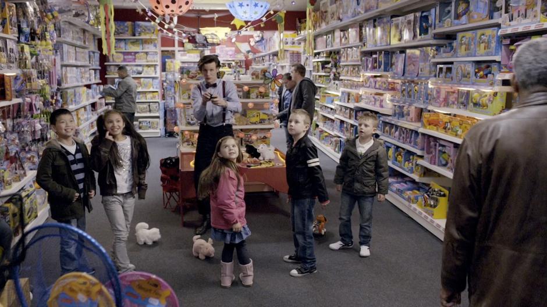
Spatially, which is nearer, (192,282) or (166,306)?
(166,306)

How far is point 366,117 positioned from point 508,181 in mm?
2582

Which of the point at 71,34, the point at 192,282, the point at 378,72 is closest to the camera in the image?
the point at 192,282

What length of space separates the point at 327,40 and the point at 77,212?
23.8 ft

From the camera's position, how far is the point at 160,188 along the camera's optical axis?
671 centimetres

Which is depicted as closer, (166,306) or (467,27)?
(166,306)

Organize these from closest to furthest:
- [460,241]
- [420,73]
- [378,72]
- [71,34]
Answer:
[460,241] < [420,73] < [378,72] < [71,34]

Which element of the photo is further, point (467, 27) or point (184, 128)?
point (184, 128)

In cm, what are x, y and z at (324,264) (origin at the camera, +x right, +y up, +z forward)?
(43, -94, 402)

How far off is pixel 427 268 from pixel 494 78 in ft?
5.54

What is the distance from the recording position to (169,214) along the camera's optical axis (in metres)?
5.49

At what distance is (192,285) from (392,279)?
60.9 inches

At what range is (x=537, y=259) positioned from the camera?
1595 millimetres

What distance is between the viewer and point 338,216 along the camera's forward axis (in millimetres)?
5438

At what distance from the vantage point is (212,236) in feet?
11.3

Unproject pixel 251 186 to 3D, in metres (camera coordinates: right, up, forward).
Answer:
(-0.28, -0.41, 5.94)

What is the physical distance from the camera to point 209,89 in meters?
4.68

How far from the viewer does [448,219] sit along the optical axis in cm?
178

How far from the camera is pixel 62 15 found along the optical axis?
668 centimetres

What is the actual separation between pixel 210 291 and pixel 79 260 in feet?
5.95

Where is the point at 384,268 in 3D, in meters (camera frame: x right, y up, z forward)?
(0.92, -0.95, 3.97)

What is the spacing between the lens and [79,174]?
11.7ft

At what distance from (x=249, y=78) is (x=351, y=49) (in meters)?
2.53
